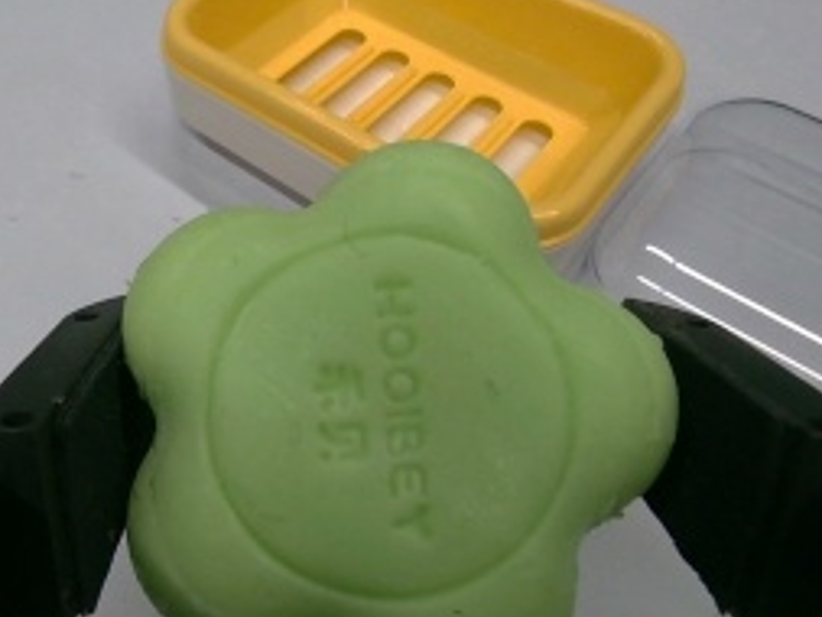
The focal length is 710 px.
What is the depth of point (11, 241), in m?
0.200
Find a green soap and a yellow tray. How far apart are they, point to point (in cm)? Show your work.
Green soap: at (411, 394), depth ~ 6.8 cm
Yellow tray: at (362, 37), depth ~ 23.5 cm
Difference across the image ~ 10.1 cm
Depth difference = 23.5 - 6.8 = 16.7 cm
Distance = sqrt(difference across the image**2 + depth difference**2) = sqrt(10.1**2 + 16.7**2) = 19.5 cm
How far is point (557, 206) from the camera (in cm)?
16.0
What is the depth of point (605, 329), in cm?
7.4
